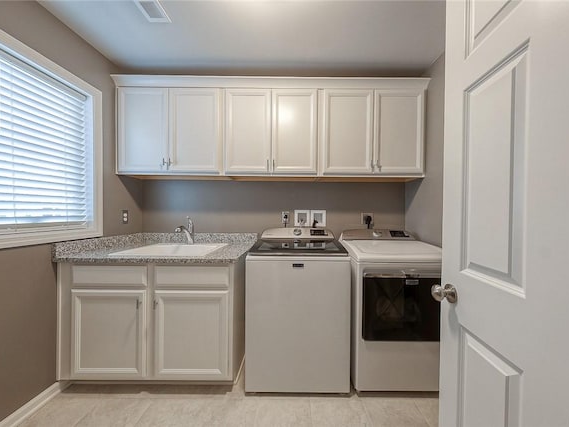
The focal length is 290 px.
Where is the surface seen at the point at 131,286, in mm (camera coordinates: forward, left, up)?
(1822, 945, -452)

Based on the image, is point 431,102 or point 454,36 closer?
point 454,36

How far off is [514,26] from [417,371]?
5.97 ft

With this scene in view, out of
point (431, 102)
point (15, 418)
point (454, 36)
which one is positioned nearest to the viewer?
point (454, 36)

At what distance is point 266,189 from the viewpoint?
2.58 m

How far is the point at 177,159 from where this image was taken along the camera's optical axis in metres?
2.26

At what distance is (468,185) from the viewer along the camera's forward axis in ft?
2.53

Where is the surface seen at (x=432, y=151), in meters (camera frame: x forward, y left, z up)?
(2.12, -1.11, 0.46)

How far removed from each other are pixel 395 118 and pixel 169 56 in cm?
176

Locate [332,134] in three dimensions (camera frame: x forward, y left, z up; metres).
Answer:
(2.22, -0.37, 0.61)

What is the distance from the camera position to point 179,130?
7.39 feet

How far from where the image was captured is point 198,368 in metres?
1.80

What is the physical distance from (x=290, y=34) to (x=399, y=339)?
2017mm

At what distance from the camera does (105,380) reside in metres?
1.85

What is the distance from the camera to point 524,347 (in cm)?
56

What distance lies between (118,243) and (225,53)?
1640 mm

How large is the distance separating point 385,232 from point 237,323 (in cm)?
139

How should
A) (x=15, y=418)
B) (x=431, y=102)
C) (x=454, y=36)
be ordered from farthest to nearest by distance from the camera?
(x=431, y=102), (x=15, y=418), (x=454, y=36)

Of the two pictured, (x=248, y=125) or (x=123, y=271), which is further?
(x=248, y=125)

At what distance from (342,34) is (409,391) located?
2295 millimetres

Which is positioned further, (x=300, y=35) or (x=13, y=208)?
(x=300, y=35)

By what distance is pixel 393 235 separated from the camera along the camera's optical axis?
2.40m

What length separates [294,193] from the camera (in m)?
2.57
